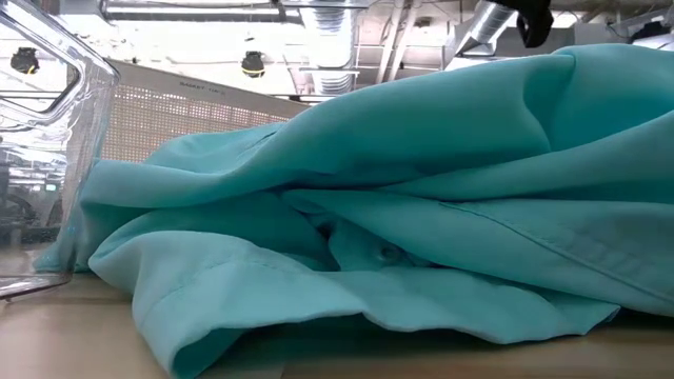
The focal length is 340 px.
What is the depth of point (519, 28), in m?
0.48
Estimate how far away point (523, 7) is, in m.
0.42
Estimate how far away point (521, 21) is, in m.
0.49
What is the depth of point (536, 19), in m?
0.46
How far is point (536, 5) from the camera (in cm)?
41.6
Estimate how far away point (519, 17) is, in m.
0.49
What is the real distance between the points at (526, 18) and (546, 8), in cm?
3.2
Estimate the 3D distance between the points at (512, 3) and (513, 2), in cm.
0.2
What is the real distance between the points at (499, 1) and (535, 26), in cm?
6.0
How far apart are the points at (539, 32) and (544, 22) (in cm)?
1.3
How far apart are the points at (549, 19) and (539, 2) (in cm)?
2.4
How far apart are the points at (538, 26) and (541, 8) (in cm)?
2.8
